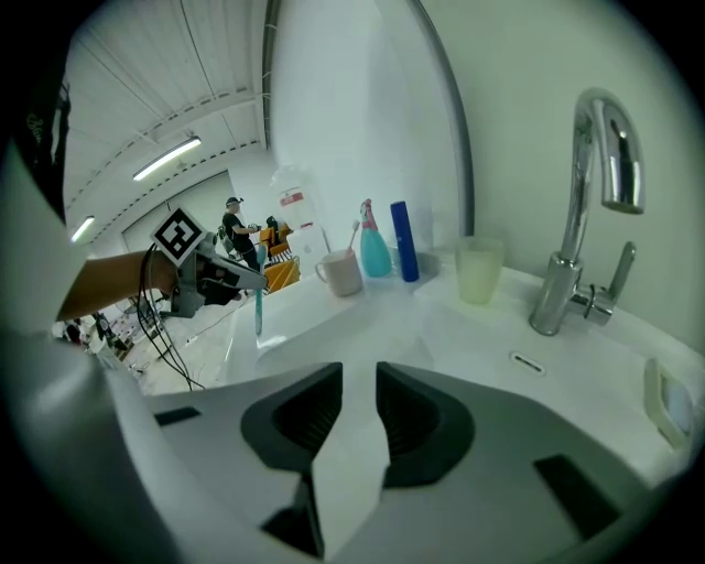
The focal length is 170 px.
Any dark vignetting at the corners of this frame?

Yes, heavy black corners

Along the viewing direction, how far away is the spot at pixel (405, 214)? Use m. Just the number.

0.318

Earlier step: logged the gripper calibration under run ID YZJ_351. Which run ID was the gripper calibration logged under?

YZJ_351

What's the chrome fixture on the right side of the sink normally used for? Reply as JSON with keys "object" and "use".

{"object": "faucet", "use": "dispensing water into the sink"}

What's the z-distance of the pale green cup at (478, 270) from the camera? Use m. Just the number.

0.214

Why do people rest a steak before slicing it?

Resting lets the juices settle so less of them run out when it's cut.

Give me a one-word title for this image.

Washbasin

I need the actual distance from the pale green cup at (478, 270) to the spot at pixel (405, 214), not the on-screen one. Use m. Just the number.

0.177

